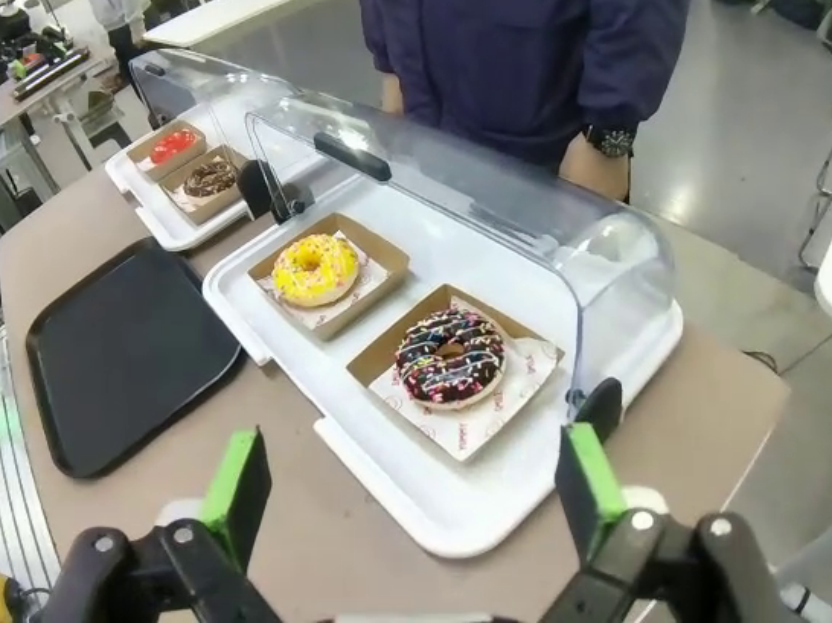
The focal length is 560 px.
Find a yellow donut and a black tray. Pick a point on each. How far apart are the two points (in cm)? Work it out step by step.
Yellow donut: at (317, 268), depth ≈ 58.8 cm
Black tray: at (131, 348), depth ≈ 62.2 cm
Offset across the image ≈ 25.2 cm
Depth offset = 62.2 − 58.8 = 3.4 cm
Total distance = √(offset across the image² + depth offset²) = √(25.2² + 3.4²) = 25.4 cm
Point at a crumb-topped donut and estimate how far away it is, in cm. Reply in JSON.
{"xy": [215, 177], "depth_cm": 77.9}
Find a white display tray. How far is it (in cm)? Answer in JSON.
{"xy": [456, 507], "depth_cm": 38.8}
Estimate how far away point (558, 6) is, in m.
0.53
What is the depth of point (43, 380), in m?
0.62
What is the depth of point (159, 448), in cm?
51.1
